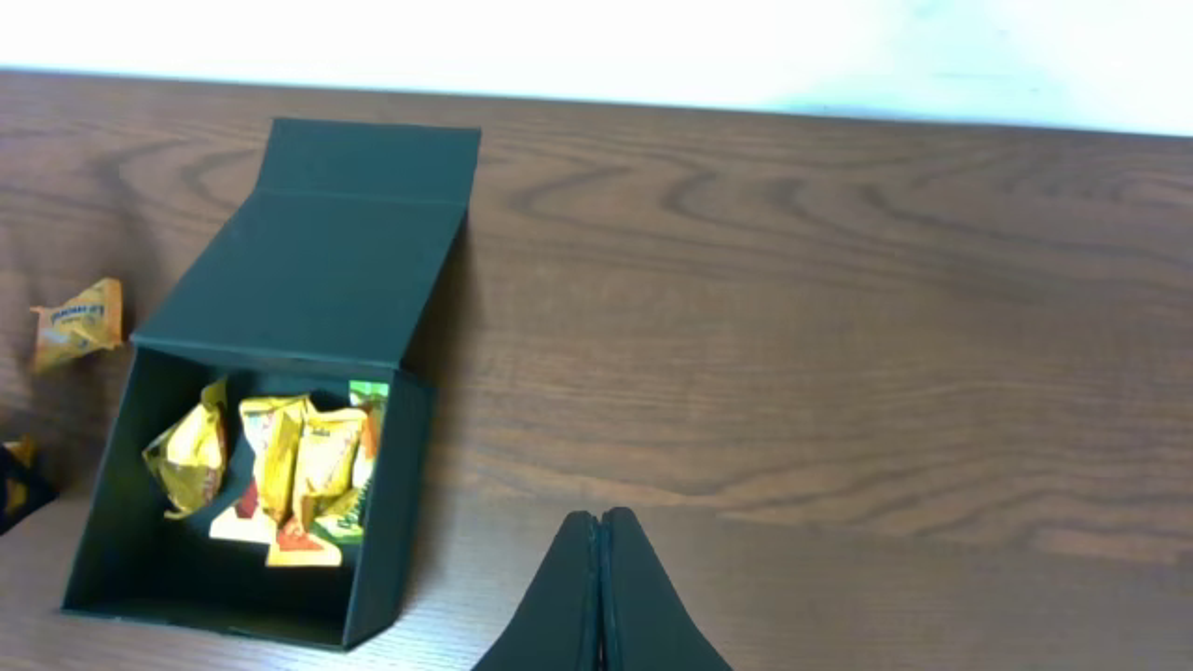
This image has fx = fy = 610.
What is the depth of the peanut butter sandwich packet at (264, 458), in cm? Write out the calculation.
Real size ≈ 10.8 cm
Endpoints: (245, 539), (280, 397)
Size in the image = √((280 - 245)² + (539 - 397)²) = 146 px
Depth = focal length · real size / size in the image = 610 · 10.8 / 146 = 45.1 cm
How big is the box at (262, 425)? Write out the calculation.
Real size ≈ 43.5 cm
Endpoints: (228, 632), (313, 121)
Size in the image = √((313 - 228)² + (632 - 121)²) = 518 px
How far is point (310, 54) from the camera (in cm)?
56.0
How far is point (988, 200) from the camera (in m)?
0.511
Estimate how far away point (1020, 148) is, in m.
0.522
